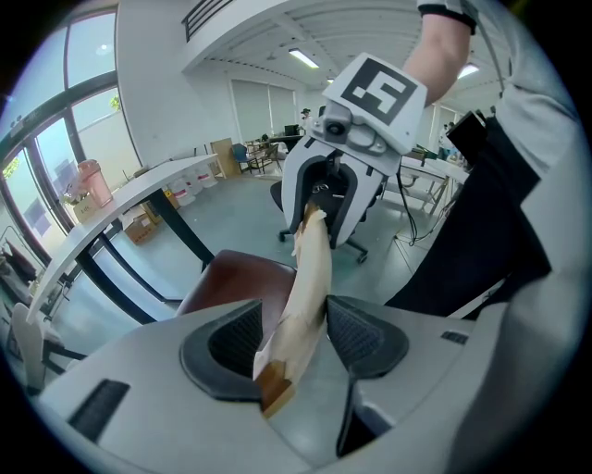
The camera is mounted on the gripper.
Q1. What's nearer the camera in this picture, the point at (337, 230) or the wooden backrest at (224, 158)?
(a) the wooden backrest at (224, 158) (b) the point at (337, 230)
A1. (b)

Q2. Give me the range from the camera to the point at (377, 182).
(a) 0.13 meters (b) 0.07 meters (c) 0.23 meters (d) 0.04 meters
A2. (a)

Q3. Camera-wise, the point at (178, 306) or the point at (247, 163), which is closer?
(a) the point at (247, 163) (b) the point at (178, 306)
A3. (b)

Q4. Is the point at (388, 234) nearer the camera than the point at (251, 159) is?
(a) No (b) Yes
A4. (b)

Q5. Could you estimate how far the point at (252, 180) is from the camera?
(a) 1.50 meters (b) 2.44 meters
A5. (b)

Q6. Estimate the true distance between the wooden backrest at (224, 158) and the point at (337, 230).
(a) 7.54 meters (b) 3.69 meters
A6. (b)

